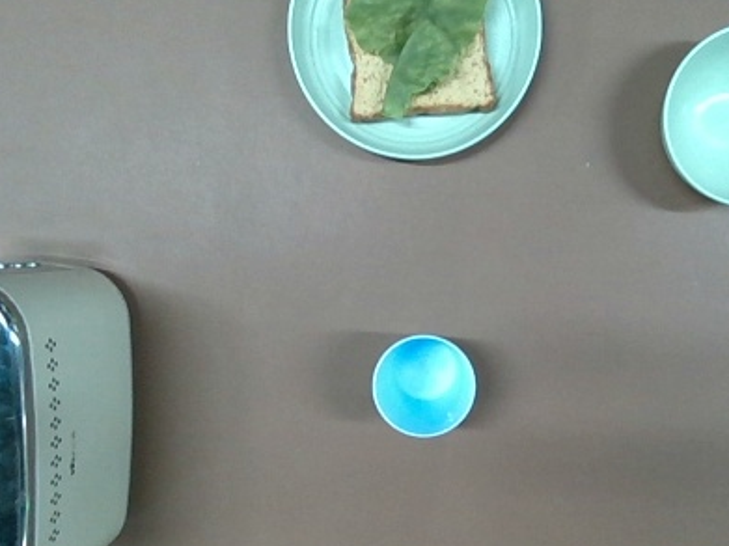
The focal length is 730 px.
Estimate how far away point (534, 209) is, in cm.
60.2
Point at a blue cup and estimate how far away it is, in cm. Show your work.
Position in the image: (424, 379)
Endpoints: (373, 386), (474, 386)
Size in the image = 474 - 373 = 101 px
Real size: about 8.2 cm
Depth = focal length * real size / size in the image = 730 * 8.2 / 101 = 59.3 cm
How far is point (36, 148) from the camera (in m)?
0.603
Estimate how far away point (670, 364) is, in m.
0.616
